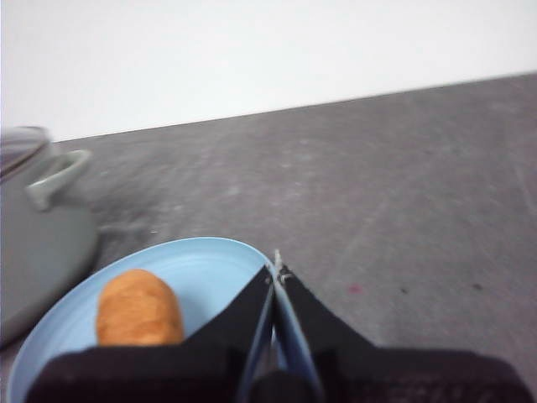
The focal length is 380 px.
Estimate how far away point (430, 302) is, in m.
0.28
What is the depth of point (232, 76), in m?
0.76
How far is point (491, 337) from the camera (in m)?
0.25
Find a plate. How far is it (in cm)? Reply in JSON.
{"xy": [205, 270], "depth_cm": 34.8}
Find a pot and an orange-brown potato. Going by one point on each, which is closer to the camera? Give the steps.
Pot: at (49, 228), depth ≈ 32.4 cm
Orange-brown potato: at (138, 314), depth ≈ 24.6 cm
Depths: 24.6 < 32.4
Answer: orange-brown potato
